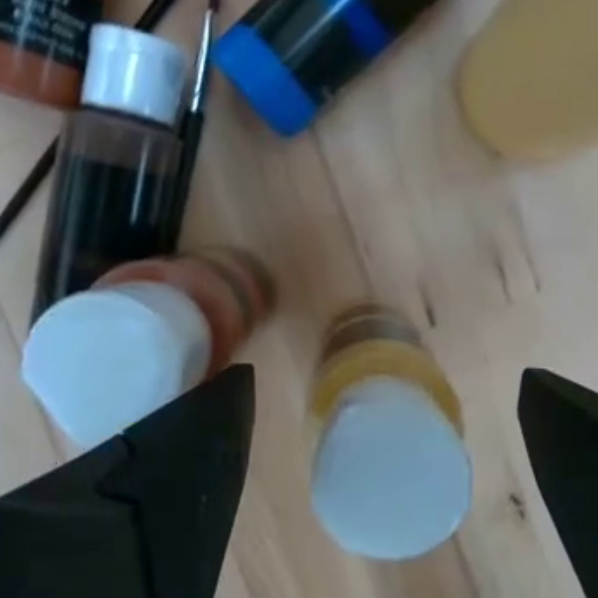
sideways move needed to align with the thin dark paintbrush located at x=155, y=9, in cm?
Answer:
6.7 cm to the left
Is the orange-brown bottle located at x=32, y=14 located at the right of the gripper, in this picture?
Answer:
No
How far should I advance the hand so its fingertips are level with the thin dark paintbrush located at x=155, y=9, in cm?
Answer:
10.0 cm
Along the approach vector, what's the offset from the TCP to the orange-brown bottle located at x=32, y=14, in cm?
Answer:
7.1 cm
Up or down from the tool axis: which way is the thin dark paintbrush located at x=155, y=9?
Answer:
Up
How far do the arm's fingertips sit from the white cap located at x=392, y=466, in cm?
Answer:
2.0 cm
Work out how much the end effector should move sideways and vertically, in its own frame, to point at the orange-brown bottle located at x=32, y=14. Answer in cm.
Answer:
9.2 cm to the left / 7.2 cm up
